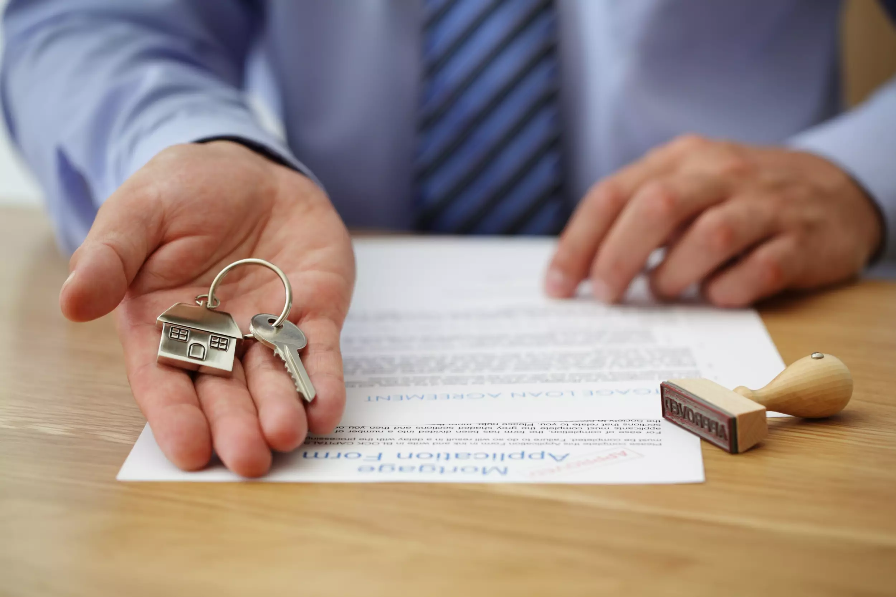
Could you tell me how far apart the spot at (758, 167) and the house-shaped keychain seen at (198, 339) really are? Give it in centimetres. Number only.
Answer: 30.3
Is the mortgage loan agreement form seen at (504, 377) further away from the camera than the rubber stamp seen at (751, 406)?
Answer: Yep.
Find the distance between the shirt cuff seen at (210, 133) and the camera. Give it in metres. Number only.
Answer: 0.440
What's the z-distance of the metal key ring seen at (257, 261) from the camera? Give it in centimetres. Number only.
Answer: 35.1
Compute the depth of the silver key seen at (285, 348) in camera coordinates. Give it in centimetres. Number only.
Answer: 32.8
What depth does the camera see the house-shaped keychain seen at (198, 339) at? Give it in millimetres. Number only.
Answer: 328
